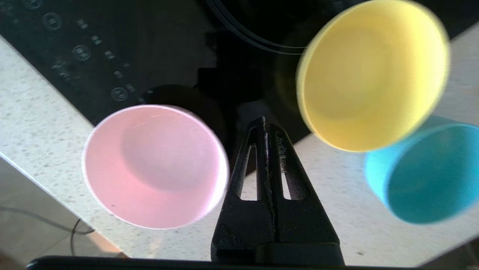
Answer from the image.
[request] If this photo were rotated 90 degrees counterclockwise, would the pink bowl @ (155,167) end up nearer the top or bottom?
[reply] bottom
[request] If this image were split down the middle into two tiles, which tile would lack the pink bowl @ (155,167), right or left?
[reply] right
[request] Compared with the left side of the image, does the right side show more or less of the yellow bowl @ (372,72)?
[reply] more
